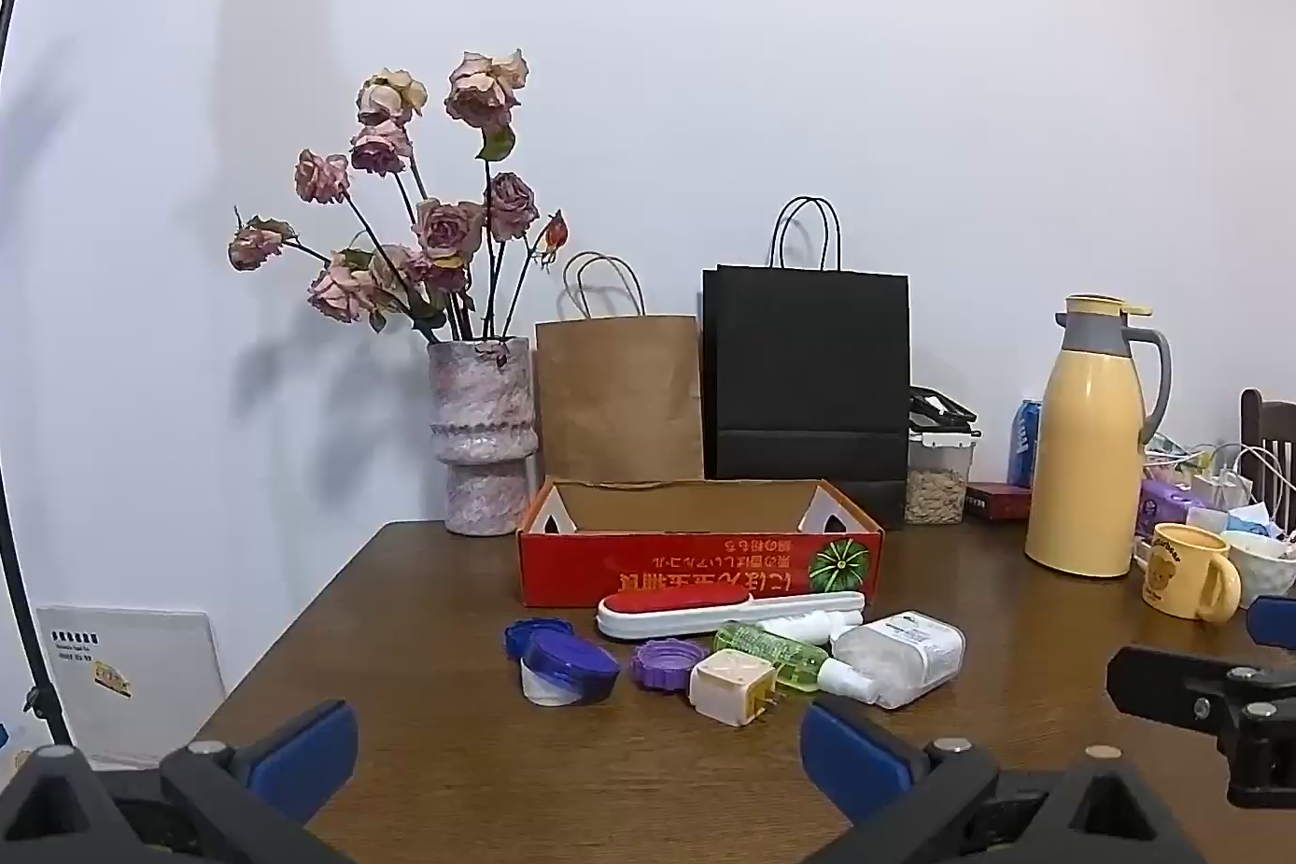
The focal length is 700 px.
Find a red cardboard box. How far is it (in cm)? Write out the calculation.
Location: (665, 552)
Opposite edges: (519, 543), (880, 543)
Size in the image = 880 - 519 = 361 px
Actual size ≈ 32.7 cm
Distance from the camera = focal length * actual size / size in the image = 700 * 32.7 / 361 = 63.4 cm
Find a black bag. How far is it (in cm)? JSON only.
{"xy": [805, 354], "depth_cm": 80.1}
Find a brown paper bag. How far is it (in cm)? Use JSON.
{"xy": [618, 383], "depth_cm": 86.1}
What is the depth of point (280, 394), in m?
0.930
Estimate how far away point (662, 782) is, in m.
0.378
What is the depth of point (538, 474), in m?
0.955
